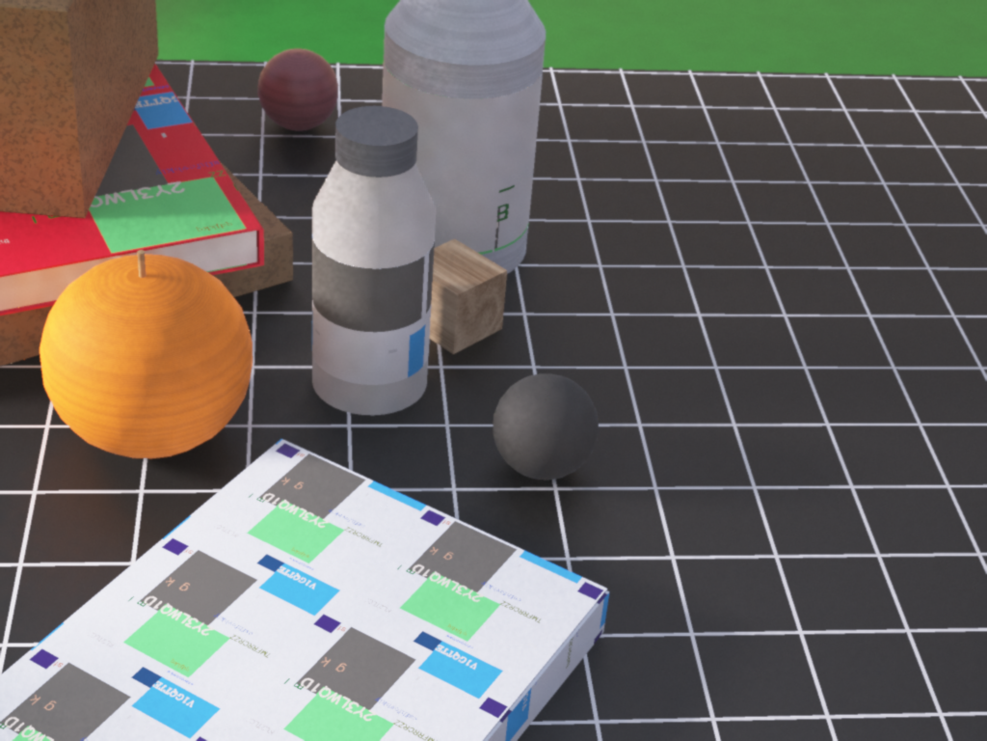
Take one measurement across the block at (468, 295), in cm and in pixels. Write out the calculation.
True span ≈ 4.1 cm
Edges: (465, 346), (471, 249)
Span in pixels = √((471 − 465)² + (346 − 249)²) = 97 px
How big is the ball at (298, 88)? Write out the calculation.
True span ≈ 3.9 cm
Edges: (298, 49), (298, 129)
Span in pixels = 129 − 49 = 80 px
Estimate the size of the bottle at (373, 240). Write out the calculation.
True span ≈ 12.1 cm
Edges: (373, 106), (373, 414)
Span in pixels = 414 − 106 = 308 px
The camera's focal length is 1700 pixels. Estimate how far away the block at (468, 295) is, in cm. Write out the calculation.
Depth = focal length × true span / span in pixels = 1700 × 4.1 / 97 = 71.9 cm
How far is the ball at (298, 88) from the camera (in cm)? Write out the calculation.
Depth = focal length × true span / span in pixels = 1700 × 3.9 / 80 = 82.9 cm
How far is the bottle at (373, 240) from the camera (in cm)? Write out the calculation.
Depth = focal length × true span / span in pixels = 1700 × 12.1 / 308 = 66.8 cm
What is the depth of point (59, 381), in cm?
60.6
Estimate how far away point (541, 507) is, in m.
0.634
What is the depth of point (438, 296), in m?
0.699
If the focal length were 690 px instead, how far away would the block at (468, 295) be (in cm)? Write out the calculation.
Depth = focal length × true span / span in pixels = 690 × 4.1 / 97 = 29.2 cm
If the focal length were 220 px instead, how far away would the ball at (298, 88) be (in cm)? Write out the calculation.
Depth = focal length × true span / span in pixels = 220 × 3.9 / 80 = 10.7 cm
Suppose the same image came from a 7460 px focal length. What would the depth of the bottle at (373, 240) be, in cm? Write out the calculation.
Depth = focal length × true span / span in pixels = 7460 × 12.1 / 308 = 293.1 cm
